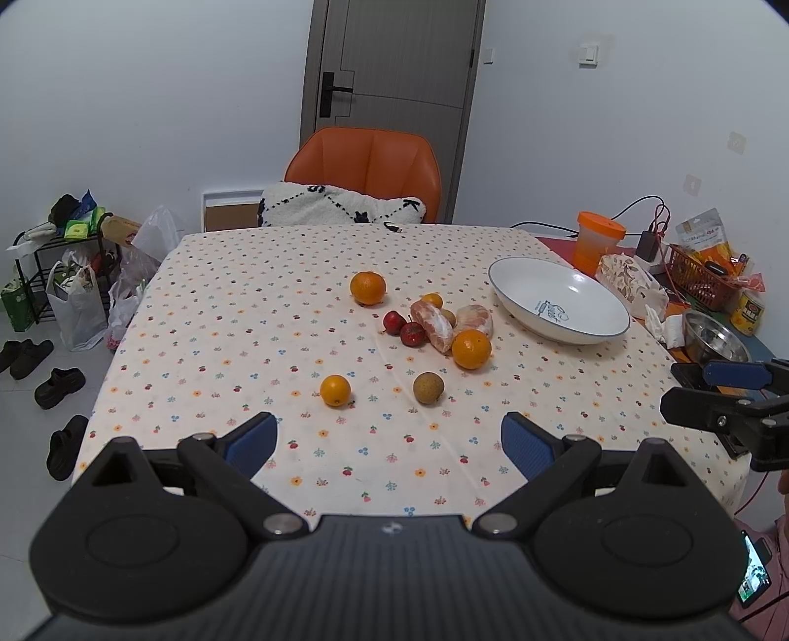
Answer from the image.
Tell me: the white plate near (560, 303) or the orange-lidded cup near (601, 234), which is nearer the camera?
the white plate
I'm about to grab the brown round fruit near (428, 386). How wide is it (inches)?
roughly 1.0 in
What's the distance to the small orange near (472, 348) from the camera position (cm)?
roughly 34.2 cm
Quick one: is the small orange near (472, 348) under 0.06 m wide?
yep
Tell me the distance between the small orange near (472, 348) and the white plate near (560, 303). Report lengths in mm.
roughly 230 mm
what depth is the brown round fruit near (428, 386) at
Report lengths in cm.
roughly 30.3 cm
